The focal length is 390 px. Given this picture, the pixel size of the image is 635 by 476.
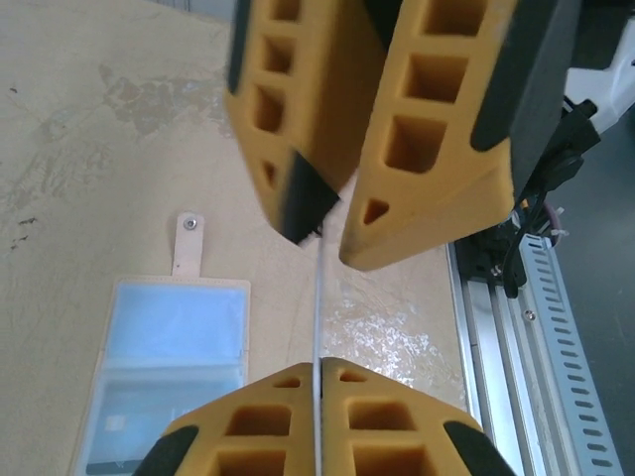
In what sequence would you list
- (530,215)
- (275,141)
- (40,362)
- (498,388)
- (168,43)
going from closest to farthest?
(275,141) < (40,362) < (498,388) < (530,215) < (168,43)

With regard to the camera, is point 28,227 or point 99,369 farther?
point 28,227

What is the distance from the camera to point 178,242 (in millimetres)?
332

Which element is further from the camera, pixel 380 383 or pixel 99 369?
pixel 99 369

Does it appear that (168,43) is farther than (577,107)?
Yes

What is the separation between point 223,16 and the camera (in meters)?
0.587

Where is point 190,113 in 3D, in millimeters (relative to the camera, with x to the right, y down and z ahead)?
(-133, -132, 418)

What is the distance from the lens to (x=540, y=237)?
0.435 meters

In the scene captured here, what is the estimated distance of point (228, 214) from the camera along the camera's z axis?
359 millimetres

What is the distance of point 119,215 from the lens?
1.093ft

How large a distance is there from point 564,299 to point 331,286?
0.247 m

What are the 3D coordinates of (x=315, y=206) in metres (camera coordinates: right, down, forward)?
(0.000, -0.007, 0.099)

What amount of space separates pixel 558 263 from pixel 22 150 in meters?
0.546

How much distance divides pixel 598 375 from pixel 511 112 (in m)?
0.404

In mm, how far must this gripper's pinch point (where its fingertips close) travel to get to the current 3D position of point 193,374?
209

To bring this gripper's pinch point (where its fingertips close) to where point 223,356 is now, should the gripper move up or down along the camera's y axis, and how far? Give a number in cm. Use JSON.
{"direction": "down", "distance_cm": 5.5}

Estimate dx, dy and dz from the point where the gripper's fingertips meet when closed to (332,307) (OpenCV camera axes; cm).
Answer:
(1.6, 2.8, 23.8)

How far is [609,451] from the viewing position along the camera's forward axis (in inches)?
12.49

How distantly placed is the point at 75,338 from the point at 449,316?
0.305m

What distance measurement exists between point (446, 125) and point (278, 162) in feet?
0.125

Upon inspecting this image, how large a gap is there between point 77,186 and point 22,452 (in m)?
0.207

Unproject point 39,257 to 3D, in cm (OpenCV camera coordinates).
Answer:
(-21.4, 1.7, 29.8)

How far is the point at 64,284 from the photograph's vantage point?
292 millimetres

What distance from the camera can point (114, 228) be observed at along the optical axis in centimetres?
32.6

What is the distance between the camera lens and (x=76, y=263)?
11.90 inches

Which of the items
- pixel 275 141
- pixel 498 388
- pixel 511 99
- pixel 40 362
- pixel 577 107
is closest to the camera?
pixel 511 99

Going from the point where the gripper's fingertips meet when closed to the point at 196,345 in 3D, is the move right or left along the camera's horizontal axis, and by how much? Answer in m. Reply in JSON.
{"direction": "left", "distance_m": 0.087}
